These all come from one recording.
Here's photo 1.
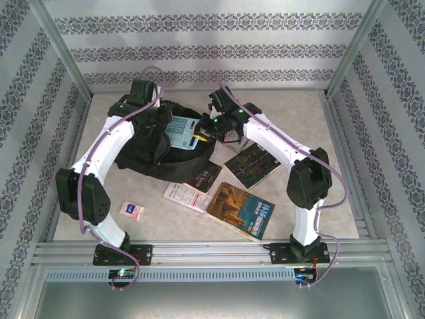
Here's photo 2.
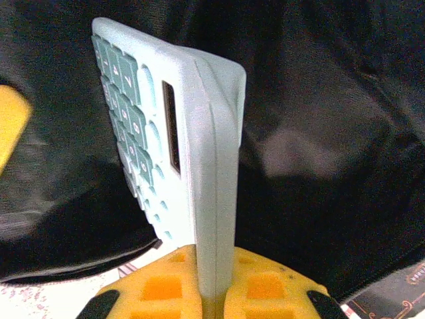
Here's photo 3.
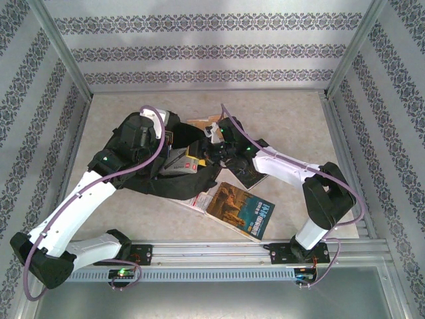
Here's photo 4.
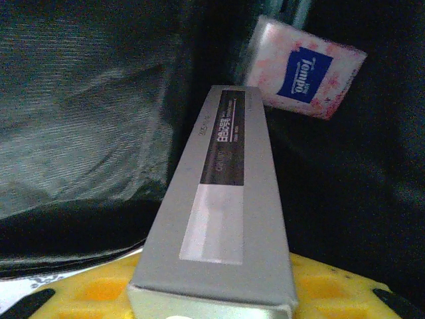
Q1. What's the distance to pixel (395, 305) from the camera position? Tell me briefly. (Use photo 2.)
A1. About 0.216 meters from the camera.

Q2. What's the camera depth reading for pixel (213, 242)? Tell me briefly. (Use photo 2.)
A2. Depth: 0.062 meters.

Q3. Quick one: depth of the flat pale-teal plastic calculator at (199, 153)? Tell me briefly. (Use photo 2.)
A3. Depth: 0.056 meters.

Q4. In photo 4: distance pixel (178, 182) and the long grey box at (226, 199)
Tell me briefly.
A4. Close to 0.017 meters.

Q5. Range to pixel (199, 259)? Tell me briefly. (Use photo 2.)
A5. Roughly 0.064 meters from the viewpoint.

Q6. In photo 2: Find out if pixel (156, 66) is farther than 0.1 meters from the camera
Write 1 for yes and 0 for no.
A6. 0

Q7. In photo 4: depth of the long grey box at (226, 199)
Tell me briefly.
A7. Looks like 0.076 meters.

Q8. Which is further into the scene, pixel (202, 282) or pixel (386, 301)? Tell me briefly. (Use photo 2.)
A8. The farther one is pixel (386, 301).

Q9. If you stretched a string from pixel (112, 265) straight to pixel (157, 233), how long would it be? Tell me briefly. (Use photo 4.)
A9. Roughly 0.023 meters.

